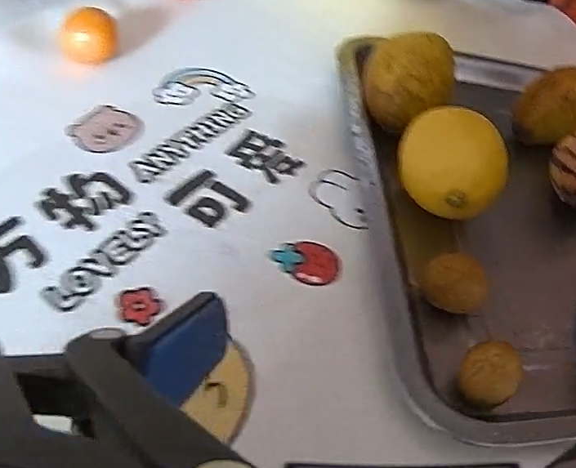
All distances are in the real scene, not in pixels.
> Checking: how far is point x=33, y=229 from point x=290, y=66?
21.0 cm
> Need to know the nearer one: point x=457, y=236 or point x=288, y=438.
Point x=288, y=438
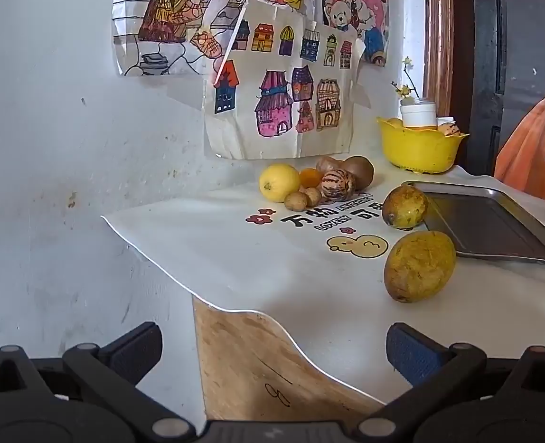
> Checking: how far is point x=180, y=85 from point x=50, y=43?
19.3 cm
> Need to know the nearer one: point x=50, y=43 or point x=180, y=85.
Point x=50, y=43
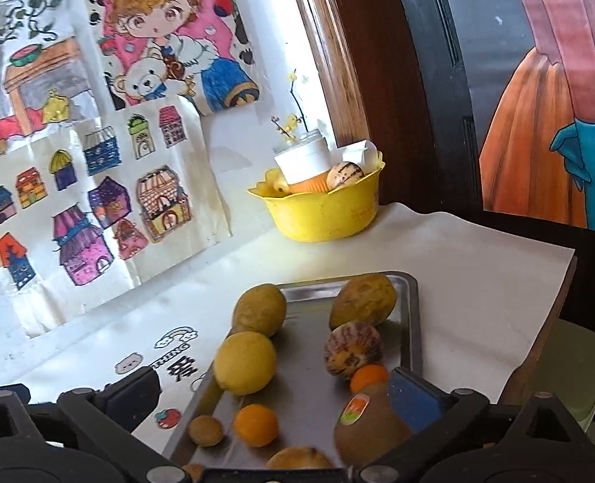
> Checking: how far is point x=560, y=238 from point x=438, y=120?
36.0 cm
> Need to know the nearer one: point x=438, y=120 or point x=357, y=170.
Point x=357, y=170
